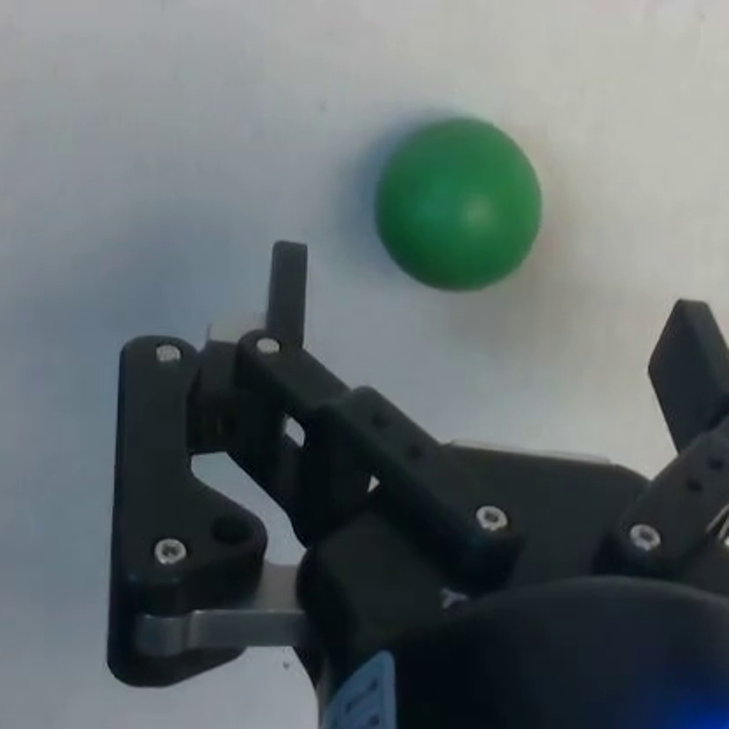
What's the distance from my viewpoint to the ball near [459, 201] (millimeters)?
around 261 mm
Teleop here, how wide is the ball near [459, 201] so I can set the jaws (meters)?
around 0.044 m
